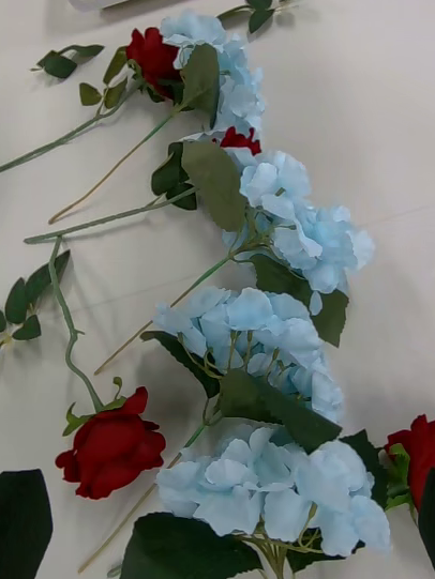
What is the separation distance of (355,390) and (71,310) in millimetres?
306

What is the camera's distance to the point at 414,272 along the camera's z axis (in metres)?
0.400

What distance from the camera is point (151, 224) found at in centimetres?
49.1

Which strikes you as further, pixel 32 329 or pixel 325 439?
pixel 32 329

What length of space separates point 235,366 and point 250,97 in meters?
0.295

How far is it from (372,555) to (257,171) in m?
0.310

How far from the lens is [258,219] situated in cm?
36.2

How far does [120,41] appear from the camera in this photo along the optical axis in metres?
0.648

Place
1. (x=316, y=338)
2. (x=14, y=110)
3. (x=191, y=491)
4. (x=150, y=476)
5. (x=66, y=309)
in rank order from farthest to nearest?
(x=14, y=110)
(x=66, y=309)
(x=150, y=476)
(x=316, y=338)
(x=191, y=491)

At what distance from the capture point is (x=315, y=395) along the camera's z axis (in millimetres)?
334

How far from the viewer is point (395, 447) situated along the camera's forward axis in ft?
0.984

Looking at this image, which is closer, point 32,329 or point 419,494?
point 419,494

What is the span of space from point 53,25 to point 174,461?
73.7 centimetres

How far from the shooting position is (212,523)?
0.261 meters

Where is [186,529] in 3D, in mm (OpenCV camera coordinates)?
(-21, 165, 294)

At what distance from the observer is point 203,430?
1.265ft

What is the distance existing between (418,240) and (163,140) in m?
0.332

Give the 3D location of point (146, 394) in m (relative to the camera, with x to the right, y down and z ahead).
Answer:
(-0.061, 0.090, 0.366)

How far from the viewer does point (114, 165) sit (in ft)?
1.781

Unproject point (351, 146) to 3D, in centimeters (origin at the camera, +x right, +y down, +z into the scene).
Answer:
(15.4, -16.5, 47.4)

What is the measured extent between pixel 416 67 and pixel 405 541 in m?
0.508

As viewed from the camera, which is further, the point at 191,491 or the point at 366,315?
the point at 366,315

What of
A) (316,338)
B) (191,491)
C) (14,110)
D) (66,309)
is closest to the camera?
(191,491)
